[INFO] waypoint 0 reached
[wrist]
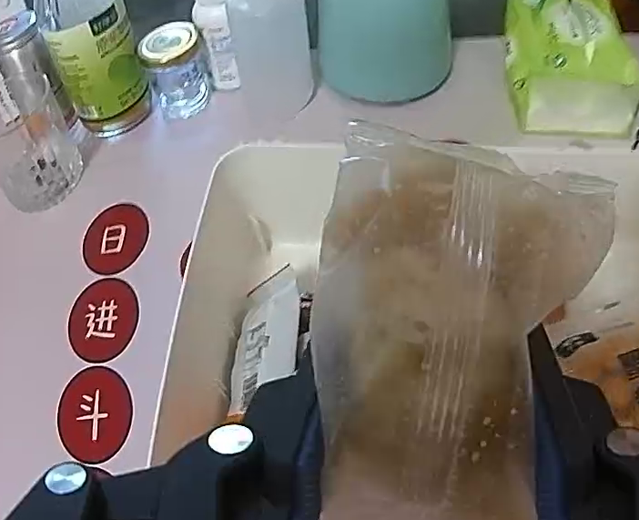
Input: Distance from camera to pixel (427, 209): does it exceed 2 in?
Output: Yes
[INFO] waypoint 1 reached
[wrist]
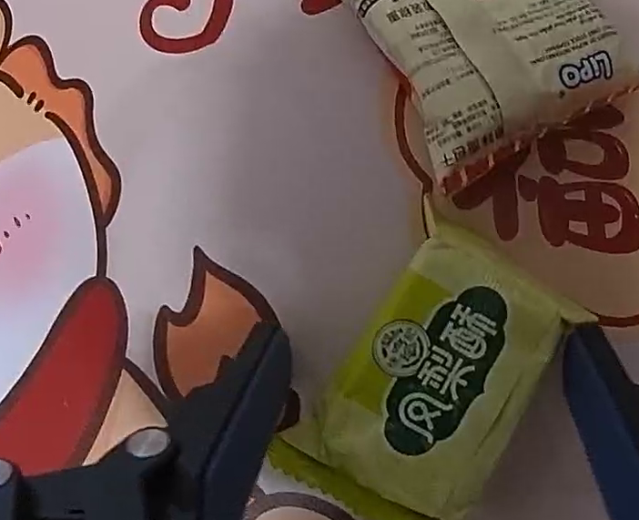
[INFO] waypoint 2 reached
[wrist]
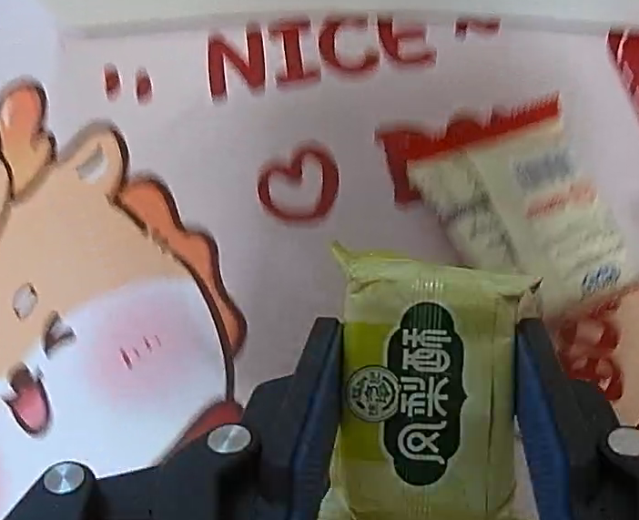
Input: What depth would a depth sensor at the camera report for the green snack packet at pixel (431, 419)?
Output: About 4.4 in
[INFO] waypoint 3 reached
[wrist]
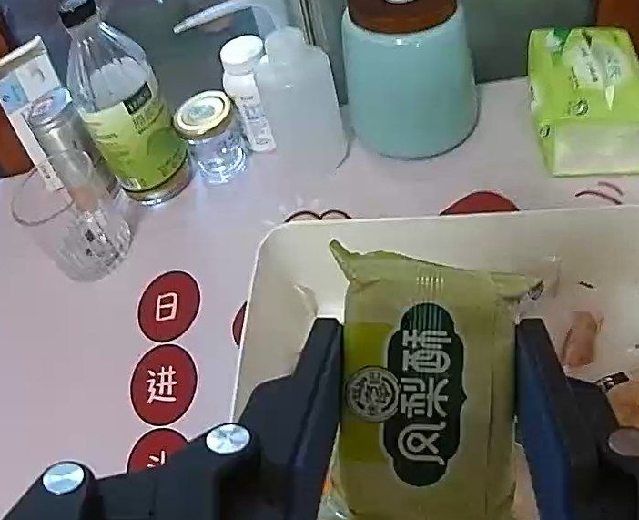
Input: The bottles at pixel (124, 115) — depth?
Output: About 16.5 in
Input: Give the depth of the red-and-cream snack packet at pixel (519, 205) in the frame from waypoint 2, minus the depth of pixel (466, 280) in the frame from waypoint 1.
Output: 2.7 in
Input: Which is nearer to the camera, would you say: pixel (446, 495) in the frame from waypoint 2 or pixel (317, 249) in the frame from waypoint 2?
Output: Pixel (446, 495) in the frame from waypoint 2
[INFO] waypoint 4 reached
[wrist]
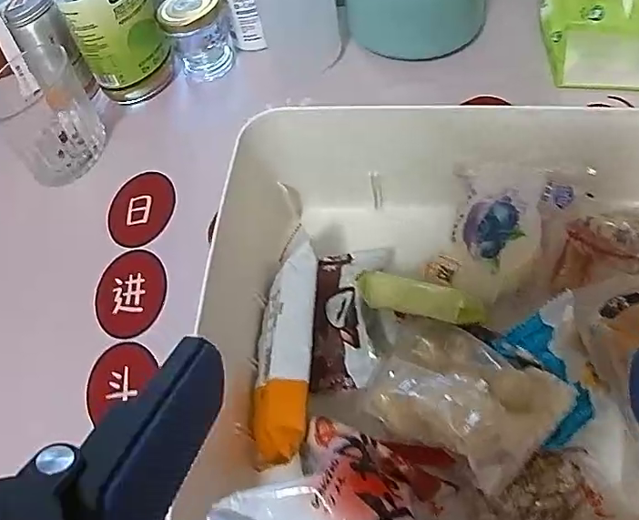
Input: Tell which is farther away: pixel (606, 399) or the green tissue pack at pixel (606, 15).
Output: The green tissue pack at pixel (606, 15)
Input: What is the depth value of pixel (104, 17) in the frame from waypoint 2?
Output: About 7.9 in
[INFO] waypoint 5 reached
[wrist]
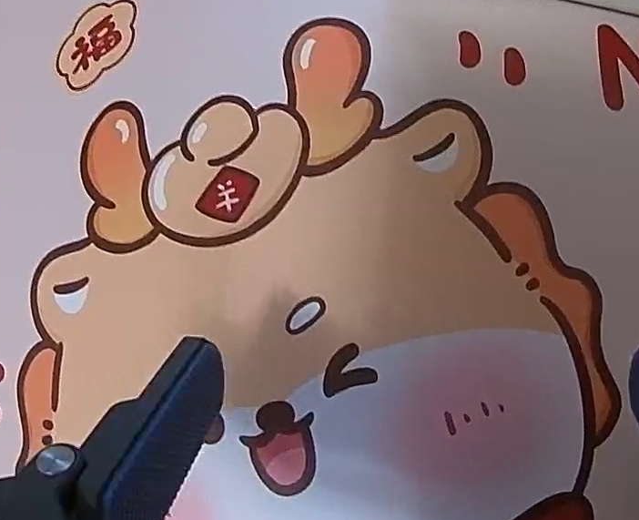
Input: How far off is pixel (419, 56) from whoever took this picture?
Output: About 6.3 in
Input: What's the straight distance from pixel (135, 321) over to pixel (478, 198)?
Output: About 4.1 in
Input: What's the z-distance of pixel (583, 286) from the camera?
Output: About 5.3 in
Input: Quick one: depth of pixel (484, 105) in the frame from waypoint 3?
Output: About 19.4 in
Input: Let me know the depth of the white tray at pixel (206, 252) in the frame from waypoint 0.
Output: About 11.3 in
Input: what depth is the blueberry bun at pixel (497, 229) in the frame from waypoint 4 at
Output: About 11.0 in
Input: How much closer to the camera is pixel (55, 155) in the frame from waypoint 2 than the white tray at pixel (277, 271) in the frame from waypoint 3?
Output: 5.8 in
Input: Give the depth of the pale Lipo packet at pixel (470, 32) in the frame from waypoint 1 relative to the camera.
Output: About 4.7 in
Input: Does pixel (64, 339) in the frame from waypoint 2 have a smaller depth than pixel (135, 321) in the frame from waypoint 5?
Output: No
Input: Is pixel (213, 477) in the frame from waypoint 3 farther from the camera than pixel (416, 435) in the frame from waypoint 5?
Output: No
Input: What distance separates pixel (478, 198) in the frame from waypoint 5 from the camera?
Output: About 5.7 in
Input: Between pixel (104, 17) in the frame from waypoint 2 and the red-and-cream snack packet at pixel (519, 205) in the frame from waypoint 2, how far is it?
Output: About 7.0 in
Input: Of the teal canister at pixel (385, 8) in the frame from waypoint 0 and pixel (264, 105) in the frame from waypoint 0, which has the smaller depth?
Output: The teal canister at pixel (385, 8) in the frame from waypoint 0
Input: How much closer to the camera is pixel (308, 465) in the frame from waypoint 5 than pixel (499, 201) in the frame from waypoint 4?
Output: 5.5 in
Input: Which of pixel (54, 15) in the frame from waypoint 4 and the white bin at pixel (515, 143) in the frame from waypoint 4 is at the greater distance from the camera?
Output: Pixel (54, 15) in the frame from waypoint 4
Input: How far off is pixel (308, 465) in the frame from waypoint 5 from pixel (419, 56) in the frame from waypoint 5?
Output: About 4.8 in
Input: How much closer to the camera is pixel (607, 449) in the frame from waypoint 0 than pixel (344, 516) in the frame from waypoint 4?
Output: 5.2 in
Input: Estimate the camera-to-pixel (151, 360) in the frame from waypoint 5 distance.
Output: About 6.1 in
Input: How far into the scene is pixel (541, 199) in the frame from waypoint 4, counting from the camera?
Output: About 10.8 in
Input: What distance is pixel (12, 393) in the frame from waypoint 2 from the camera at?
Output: About 7.1 in
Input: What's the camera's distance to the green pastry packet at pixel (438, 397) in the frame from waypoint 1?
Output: About 4.3 in
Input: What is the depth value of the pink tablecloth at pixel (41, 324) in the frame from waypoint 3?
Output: About 17.7 in
